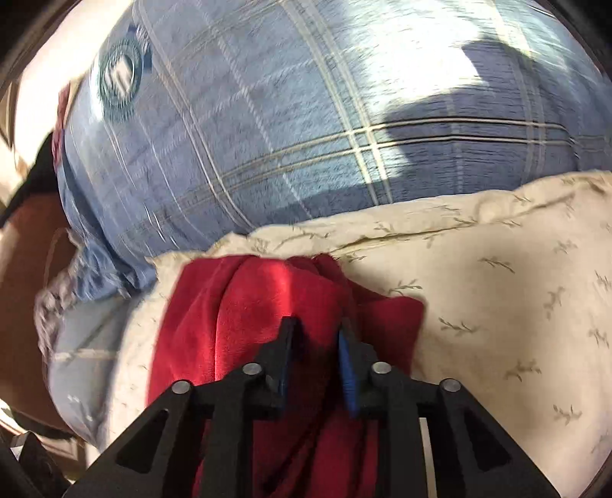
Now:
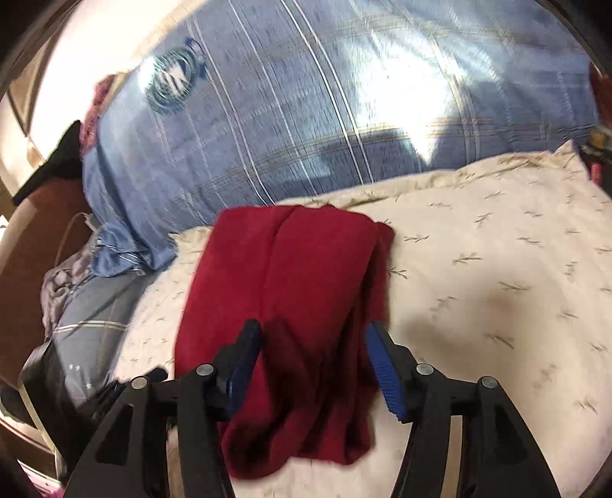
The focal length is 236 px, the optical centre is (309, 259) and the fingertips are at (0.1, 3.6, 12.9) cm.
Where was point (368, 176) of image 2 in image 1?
[384, 195]
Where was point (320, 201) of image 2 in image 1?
[314, 233]
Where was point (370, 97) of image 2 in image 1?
[390, 73]
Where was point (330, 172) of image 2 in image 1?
[329, 189]
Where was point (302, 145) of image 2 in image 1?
[284, 151]
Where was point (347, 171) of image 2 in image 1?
[354, 187]
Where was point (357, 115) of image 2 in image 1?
[368, 101]
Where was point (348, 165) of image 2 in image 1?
[355, 179]
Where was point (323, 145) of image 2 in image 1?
[316, 149]
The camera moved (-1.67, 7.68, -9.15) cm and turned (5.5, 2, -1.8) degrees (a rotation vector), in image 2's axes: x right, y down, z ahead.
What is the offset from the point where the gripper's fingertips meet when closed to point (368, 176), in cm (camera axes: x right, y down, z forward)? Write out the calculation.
Match in image 1: (384, 195)
Lens distortion: too large to triangulate
Depth by eye ≈ 29.9 cm
Right of the camera ≈ 8.0 cm
Down from the camera ≈ -11.3 cm
From the fingertips = (right, down, depth) - fingertips = (8.0, -11.3, 29.9) - (0.1, 3.6, 12.9) = (7.9, -14.9, 17.0) cm
Between the fingers? no
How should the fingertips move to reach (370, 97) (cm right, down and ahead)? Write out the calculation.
Match in image 1: (390, 73)
Lens distortion: too large to triangulate
Depth by eye ≈ 23.3 cm
Right of the camera ≈ 7.6 cm
Down from the camera ≈ -20.0 cm
From the fingertips = (right, down, depth) - fingertips = (7.6, -20.0, 23.3) - (0.1, 3.6, 12.9) = (7.5, -23.6, 10.4) cm
Between the fingers? no
